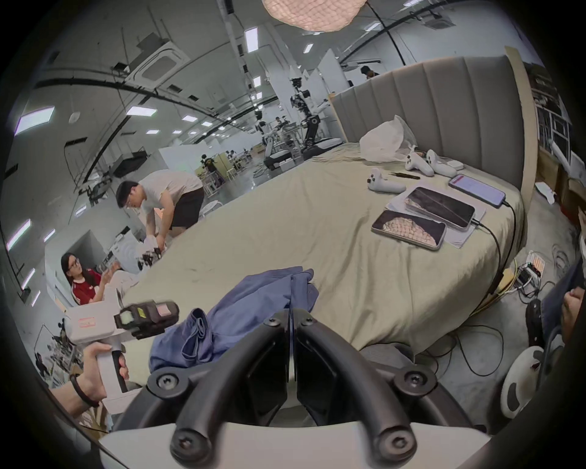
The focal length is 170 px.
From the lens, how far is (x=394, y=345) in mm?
178

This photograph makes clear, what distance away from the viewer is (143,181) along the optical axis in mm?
1104

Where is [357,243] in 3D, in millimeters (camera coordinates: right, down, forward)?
(133, 18, 342)

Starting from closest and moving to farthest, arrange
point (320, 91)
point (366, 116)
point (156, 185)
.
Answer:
point (366, 116) → point (156, 185) → point (320, 91)

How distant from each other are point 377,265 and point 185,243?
1029 millimetres

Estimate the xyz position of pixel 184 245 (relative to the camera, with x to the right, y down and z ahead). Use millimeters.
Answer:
(-648, 60, 900)

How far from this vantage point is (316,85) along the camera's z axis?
2810 millimetres

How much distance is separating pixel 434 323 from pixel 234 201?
116.2cm

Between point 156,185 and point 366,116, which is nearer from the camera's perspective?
point 366,116

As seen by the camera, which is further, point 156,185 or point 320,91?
point 320,91

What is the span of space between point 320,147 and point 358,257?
2.597 meters

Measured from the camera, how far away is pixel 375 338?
188mm

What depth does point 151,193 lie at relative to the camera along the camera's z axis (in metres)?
1.121

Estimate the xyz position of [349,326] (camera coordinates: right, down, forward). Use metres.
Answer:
(0.080, 0.130, 0.218)

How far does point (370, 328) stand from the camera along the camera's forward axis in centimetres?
20.2

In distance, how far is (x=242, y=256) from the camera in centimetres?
50.4

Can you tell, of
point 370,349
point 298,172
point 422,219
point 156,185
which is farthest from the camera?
point 156,185

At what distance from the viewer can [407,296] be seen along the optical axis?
208 millimetres

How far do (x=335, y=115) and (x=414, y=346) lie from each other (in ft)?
4.406

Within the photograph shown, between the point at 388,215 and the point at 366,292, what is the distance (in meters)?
0.200

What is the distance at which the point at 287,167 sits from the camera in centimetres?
354.8

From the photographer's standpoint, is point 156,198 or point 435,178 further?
point 156,198

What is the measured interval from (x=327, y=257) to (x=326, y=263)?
0.046 ft
